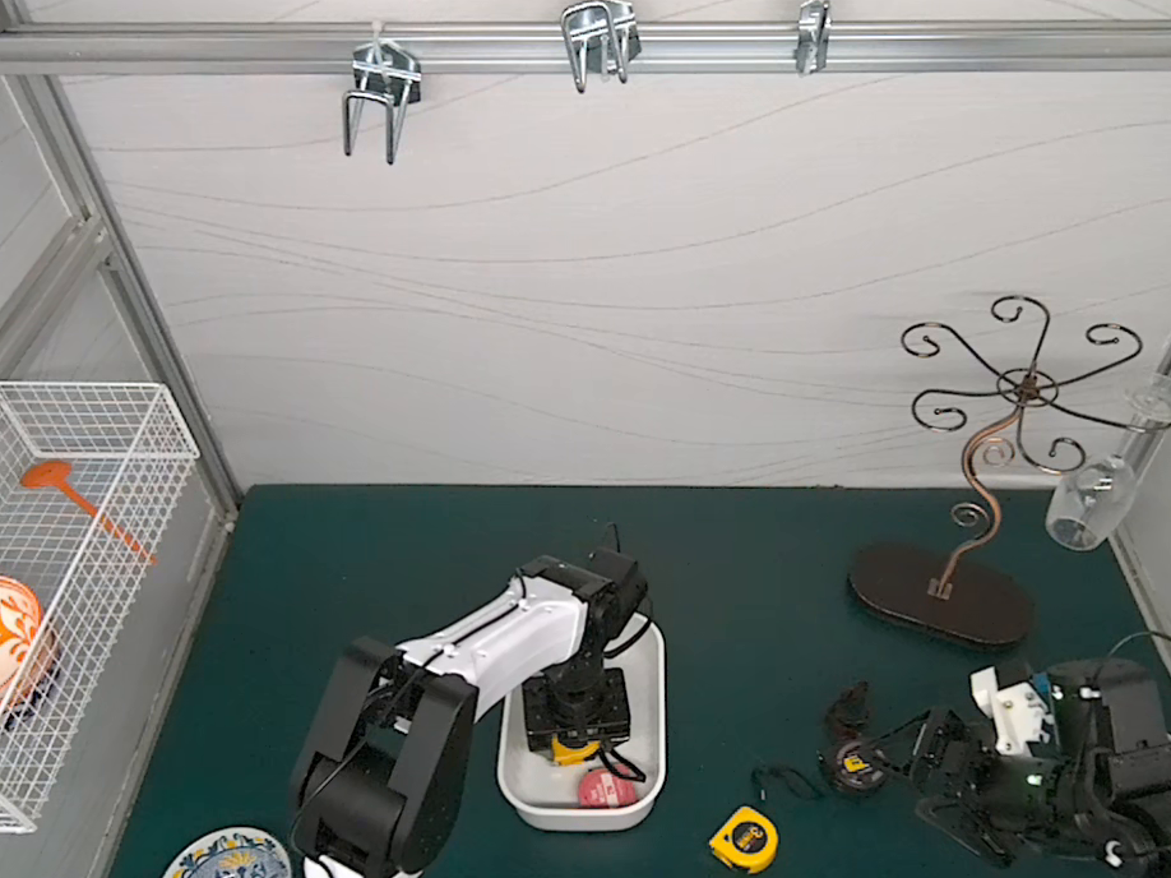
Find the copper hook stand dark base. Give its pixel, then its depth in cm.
(962, 588), 111.0 cm
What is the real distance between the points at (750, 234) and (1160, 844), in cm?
71.0
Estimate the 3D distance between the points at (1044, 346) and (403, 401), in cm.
71.8
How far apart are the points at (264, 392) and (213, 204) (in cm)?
23.9
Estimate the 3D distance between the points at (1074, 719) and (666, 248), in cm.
65.4
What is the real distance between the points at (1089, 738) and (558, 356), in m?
0.72
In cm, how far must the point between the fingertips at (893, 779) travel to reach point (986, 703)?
10.0
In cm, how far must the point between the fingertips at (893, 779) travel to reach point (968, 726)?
10.6
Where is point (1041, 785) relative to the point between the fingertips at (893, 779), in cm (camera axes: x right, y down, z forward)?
7.0, -2.3, -12.7
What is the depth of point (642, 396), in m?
1.14
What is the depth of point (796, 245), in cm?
99.9
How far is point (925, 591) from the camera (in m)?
1.11
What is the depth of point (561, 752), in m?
0.96
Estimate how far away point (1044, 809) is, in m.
0.65
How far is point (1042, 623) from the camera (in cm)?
109.6
